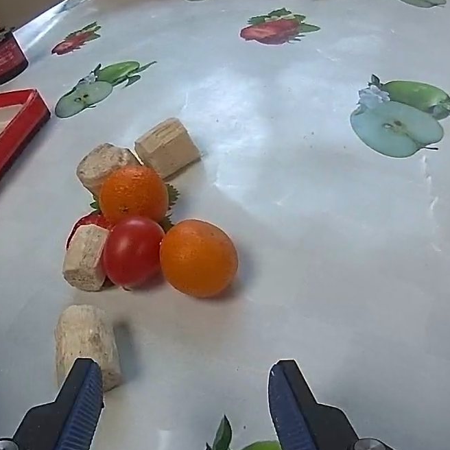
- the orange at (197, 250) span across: 3.5 cm
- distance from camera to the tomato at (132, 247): 19.5 cm
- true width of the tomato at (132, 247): 2.7 cm
